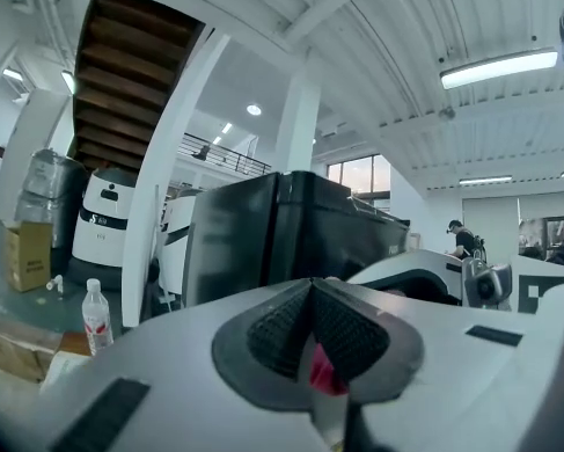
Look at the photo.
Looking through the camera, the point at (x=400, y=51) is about 0.92 metres away.
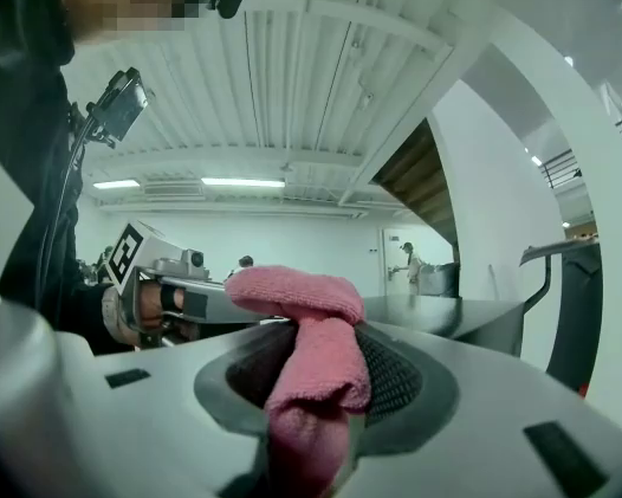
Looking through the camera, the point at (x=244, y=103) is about 1.47 metres away.
